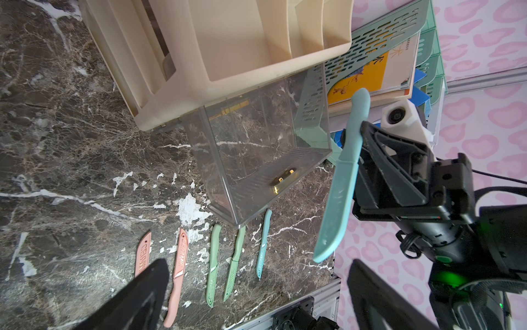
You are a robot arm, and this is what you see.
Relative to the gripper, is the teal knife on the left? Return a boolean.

False

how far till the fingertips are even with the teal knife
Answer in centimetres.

Around 7 centimeters.

